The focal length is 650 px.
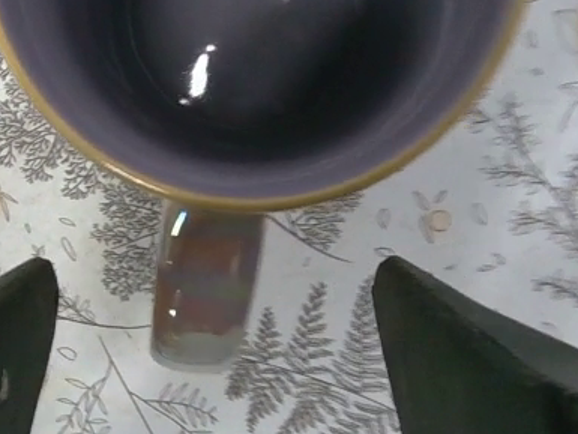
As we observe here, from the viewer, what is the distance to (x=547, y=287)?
24.4 cm

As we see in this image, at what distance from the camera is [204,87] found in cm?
20.3

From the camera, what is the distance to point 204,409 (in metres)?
0.24

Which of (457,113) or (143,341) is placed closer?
(457,113)

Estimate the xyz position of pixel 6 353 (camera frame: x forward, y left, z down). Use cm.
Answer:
(11.3, 5.1, 2.5)

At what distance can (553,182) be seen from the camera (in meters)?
0.24

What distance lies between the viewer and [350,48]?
0.20 m

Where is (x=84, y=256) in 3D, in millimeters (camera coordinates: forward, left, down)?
(225, 73, 14)

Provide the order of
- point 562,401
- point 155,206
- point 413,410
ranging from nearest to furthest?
1. point 562,401
2. point 413,410
3. point 155,206

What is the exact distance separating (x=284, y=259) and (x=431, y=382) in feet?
0.39

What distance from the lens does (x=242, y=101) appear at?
204 millimetres

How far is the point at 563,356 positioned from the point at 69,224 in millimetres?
174

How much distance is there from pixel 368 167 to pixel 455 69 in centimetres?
2.4

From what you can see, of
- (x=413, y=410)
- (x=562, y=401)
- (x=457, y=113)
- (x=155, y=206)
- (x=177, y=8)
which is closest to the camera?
(x=562, y=401)

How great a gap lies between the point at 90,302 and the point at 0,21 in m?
0.15

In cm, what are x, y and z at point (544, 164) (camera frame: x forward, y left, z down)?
(23.6, -8.8, -1.9)

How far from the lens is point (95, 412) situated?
0.24 m

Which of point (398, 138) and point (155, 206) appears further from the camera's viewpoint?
point (155, 206)

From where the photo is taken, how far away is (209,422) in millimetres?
241

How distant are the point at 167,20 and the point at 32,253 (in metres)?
0.10

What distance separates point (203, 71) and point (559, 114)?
0.12 m

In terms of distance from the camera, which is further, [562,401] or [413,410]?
[413,410]

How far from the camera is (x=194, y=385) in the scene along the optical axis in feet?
0.78
